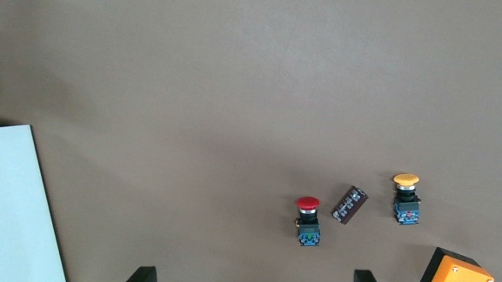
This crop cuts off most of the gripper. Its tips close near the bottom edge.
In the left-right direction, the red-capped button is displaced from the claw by 5.7 cm right.
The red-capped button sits 55.3 cm from the camera.
